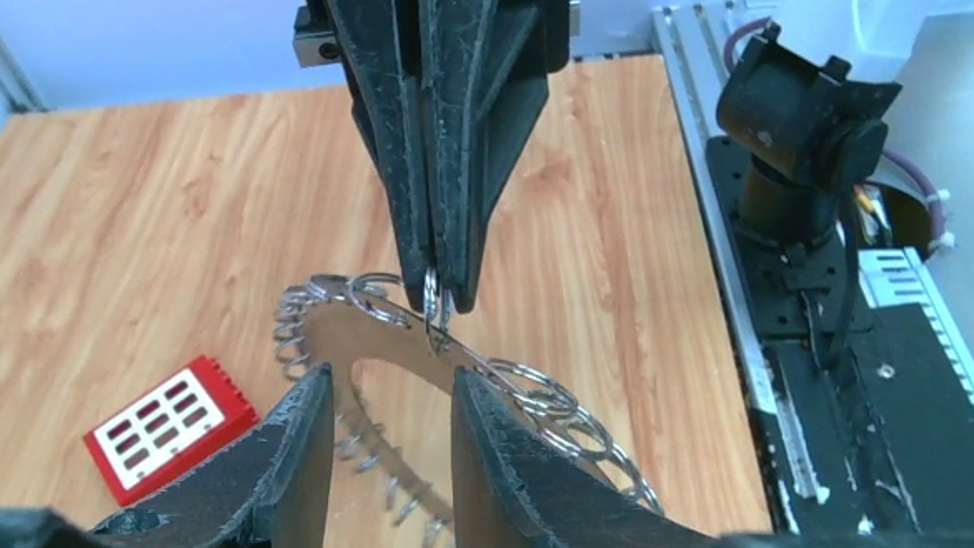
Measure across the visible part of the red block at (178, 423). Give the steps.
True span ≈ 9.8 cm
Edges: (102, 476), (234, 386)
Span in pixels = sqrt((234 - 102)^2 + (476 - 386)^2) = 160 px
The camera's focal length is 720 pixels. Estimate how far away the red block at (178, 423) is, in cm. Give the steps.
Depth = focal length * true span / span in pixels = 720 * 9.8 / 160 = 44.1 cm
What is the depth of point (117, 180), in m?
0.697
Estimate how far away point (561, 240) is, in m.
0.551
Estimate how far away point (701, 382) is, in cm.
45.7
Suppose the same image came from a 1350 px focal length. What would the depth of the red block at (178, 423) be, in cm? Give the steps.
Depth = focal length * true span / span in pixels = 1350 * 9.8 / 160 = 82.7 cm
